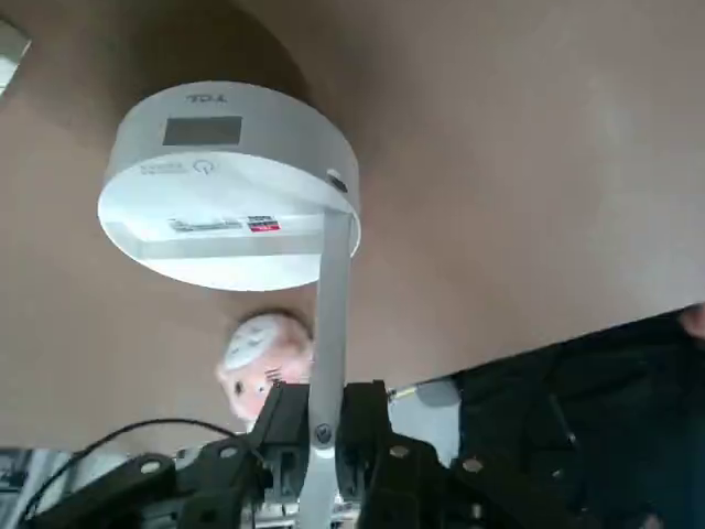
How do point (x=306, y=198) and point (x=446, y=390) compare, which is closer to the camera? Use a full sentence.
Weighing point (x=306, y=198) against point (x=446, y=390) for camera distance, the nearer is point (x=306, y=198).

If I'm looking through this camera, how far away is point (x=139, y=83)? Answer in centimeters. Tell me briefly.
Judging by eye, point (x=139, y=83) is 20.4 cm from the camera.

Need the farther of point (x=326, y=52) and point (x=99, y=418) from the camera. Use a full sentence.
Between point (x=99, y=418) and point (x=326, y=52), the one that lies farther from the camera is point (x=99, y=418).

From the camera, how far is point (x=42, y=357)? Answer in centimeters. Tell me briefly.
The camera sees point (x=42, y=357) at a depth of 44.6 cm.

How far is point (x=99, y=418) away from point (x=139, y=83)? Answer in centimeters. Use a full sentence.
Measured in 3D, the distance from point (x=99, y=418) to point (x=139, y=83) is 58.8 cm.

